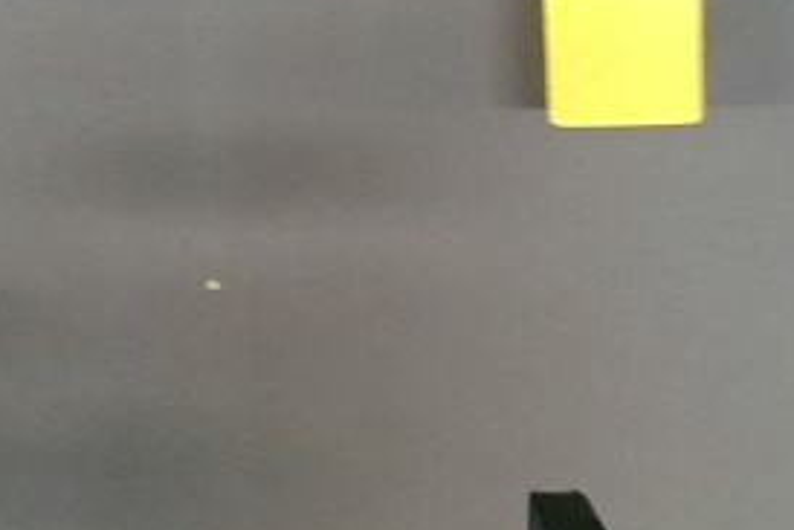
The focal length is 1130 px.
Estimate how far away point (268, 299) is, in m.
0.477
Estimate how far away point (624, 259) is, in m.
0.436
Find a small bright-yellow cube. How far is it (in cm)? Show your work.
Position in the image: (624, 24)
Edge pixels: (546, 44), (702, 44)
Apparent span = 702 - 546 = 156 px
Real span ≈ 5.0 cm
Depth = focal length · real span / apparent span = 1130 · 5.0 / 156 = 36.2 cm
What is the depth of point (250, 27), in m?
0.450
